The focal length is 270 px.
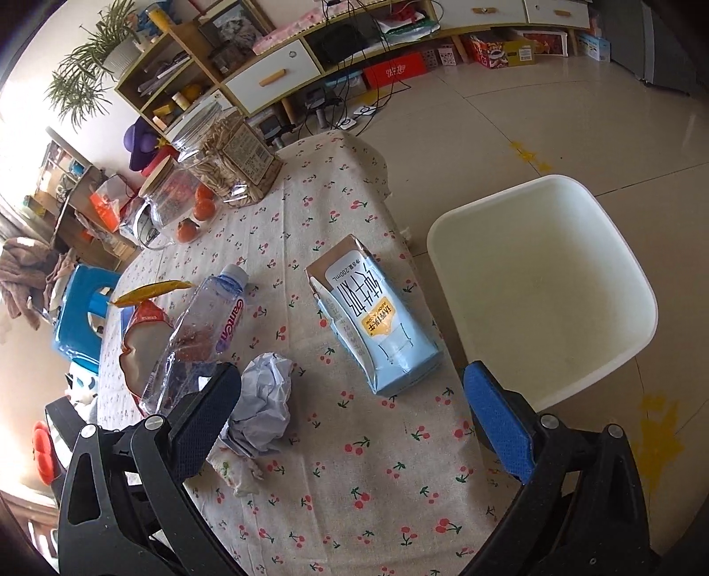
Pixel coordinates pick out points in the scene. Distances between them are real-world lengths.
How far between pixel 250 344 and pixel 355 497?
174 millimetres

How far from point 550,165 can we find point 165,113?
1.526 m

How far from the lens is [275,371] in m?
0.197

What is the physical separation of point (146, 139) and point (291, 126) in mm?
800

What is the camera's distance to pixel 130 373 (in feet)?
0.644

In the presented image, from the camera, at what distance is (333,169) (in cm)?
32.9

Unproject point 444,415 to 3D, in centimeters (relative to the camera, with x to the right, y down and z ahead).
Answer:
(6.2, 8.7, 16.7)

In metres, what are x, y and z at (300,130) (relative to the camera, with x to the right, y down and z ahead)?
(-0.241, -0.704, 1.044)

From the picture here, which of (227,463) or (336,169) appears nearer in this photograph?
(227,463)

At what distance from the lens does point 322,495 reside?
165mm

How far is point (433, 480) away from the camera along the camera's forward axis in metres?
0.148

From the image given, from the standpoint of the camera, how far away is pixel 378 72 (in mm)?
924

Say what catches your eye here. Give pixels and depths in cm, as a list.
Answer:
- table [310, 479]: 17.5 cm
- snack jar [226, 164]: 29.7 cm

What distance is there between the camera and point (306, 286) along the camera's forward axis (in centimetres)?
25.6

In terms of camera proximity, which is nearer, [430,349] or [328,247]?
[430,349]

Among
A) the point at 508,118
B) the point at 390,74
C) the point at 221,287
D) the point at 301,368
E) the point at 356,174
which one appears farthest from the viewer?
the point at 390,74

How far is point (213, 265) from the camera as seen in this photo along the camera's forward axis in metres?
0.342

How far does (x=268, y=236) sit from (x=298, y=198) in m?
0.059
